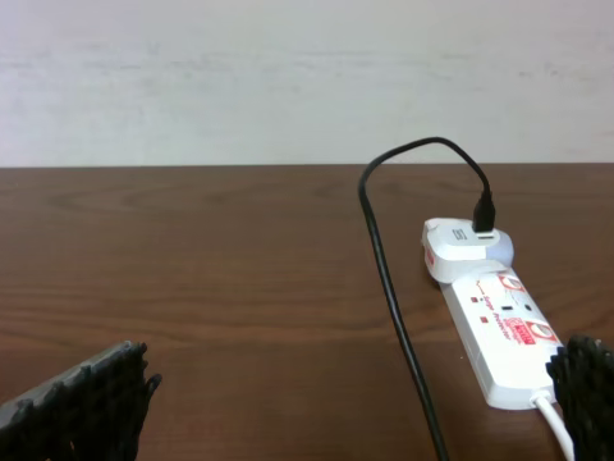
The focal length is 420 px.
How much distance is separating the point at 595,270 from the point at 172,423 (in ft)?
1.257

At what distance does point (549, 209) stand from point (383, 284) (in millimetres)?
254

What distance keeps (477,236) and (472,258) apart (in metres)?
0.021

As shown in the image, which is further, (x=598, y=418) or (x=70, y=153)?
(x=70, y=153)

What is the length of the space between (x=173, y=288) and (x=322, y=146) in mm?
314

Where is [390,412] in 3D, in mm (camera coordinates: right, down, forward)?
(54, 118, 264)

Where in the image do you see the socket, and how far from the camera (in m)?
(499,336), 0.281 m

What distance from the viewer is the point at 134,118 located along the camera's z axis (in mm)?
585

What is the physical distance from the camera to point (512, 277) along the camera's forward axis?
0.331 m

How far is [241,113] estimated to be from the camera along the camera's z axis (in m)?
0.580

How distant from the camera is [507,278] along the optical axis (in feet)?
1.075

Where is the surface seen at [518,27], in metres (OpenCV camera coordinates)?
(0.273, -0.262, 0.510)

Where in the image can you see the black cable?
(386, 282)

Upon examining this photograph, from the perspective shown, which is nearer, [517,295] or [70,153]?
[517,295]

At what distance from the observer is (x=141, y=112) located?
1.904 ft

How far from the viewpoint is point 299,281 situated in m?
0.384

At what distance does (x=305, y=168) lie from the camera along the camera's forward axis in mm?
603

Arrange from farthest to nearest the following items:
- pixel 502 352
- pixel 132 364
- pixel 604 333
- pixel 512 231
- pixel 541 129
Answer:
pixel 541 129, pixel 512 231, pixel 604 333, pixel 502 352, pixel 132 364

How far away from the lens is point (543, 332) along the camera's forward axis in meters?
0.281
